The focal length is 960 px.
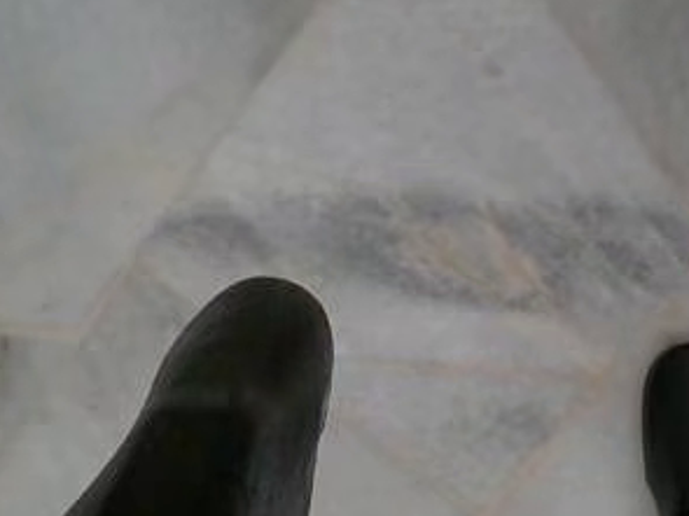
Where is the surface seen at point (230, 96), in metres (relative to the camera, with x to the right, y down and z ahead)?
(-0.084, -0.119, 0.730)

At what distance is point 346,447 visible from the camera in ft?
2.273

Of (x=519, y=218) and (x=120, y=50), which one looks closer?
(x=519, y=218)

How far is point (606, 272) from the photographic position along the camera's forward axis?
2.130 ft

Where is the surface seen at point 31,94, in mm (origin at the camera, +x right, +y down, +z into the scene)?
(-240, -125, 775)

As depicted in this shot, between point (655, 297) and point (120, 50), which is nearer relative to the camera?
point (655, 297)

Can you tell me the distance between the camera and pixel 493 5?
679mm

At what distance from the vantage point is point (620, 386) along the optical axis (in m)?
0.643

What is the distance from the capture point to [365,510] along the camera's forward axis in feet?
2.253

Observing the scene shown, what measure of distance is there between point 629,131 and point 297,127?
24.0 centimetres

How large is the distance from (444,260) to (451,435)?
0.126 m

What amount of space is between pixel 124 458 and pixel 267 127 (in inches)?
25.79

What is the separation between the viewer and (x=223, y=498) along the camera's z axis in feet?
0.227

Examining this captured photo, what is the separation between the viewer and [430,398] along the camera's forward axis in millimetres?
678

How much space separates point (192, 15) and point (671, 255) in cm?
39.6

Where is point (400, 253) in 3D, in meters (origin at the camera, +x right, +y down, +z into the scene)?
(0.041, -0.002, 0.689)

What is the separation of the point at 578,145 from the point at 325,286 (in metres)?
0.208

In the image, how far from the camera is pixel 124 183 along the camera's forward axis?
75.1 centimetres

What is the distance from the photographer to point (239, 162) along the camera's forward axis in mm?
725

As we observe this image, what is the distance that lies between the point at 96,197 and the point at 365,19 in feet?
0.808

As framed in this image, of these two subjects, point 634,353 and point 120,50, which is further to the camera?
point 120,50
